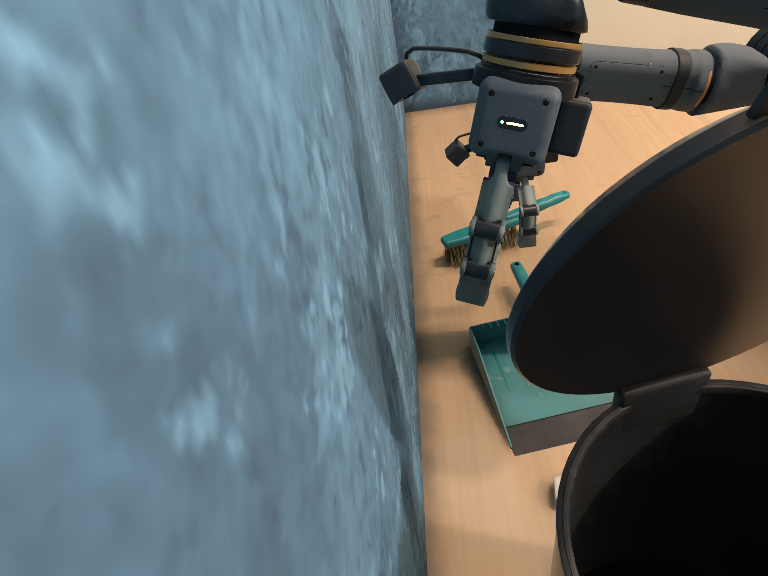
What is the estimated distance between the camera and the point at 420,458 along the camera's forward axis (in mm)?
743

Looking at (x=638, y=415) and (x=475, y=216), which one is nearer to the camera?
(x=475, y=216)

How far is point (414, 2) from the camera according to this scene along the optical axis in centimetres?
144.5

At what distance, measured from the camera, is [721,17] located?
314 mm

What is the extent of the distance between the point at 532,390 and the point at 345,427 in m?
0.611

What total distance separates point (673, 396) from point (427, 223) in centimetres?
84.2

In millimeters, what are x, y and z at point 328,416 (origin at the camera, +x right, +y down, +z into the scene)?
(-25, 57, 237)

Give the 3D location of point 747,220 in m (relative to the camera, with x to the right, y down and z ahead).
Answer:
(0.170, -0.032, 0.250)

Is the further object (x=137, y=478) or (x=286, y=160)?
(x=286, y=160)

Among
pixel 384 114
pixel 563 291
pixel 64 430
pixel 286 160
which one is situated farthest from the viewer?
pixel 384 114

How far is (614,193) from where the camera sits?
22.6 cm

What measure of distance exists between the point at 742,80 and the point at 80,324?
753 millimetres

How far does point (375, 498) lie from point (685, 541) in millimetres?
405

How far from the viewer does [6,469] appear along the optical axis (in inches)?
2.62

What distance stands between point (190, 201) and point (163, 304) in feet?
0.096

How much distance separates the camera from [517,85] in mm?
332

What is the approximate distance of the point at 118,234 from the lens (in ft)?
0.314

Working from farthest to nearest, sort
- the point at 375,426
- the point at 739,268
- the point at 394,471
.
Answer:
the point at 394,471
the point at 375,426
the point at 739,268

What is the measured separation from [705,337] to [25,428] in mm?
380

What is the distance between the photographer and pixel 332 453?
237 mm

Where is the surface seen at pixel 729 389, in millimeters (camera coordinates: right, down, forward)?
(254, 75, 392)

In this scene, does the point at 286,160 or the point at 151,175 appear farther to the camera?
the point at 286,160

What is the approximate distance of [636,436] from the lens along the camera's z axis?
0.430 metres
